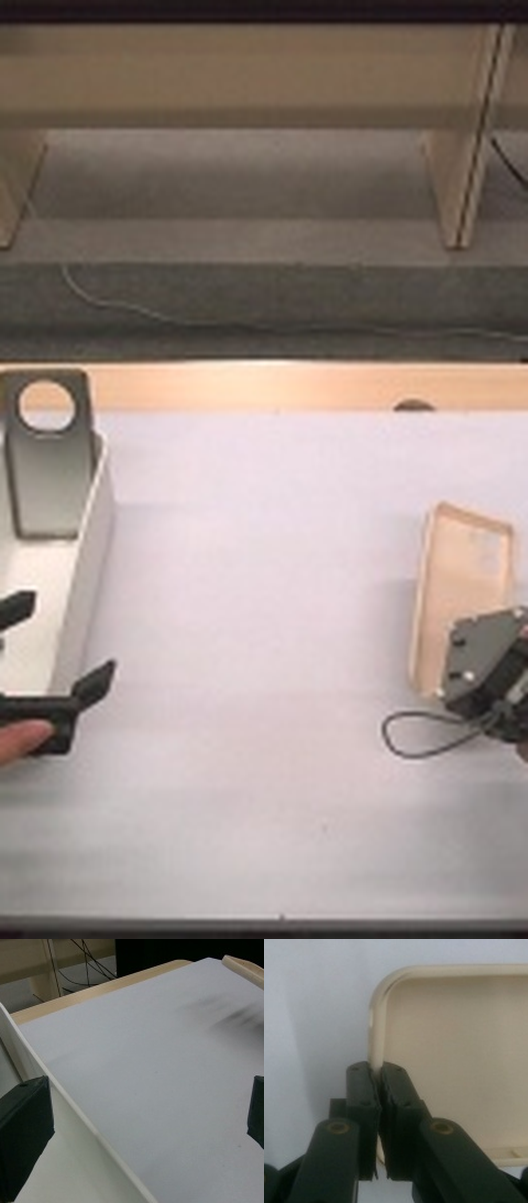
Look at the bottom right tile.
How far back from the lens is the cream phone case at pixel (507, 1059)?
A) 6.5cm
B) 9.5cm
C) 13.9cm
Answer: B)
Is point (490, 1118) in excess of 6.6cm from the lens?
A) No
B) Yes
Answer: B)
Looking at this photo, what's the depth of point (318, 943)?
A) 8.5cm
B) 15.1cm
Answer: B)
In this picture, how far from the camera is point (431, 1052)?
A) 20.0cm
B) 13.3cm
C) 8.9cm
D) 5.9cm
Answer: C)
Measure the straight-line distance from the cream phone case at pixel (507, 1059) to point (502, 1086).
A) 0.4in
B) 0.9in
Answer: A)
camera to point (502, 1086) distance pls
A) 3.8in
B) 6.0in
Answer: A)
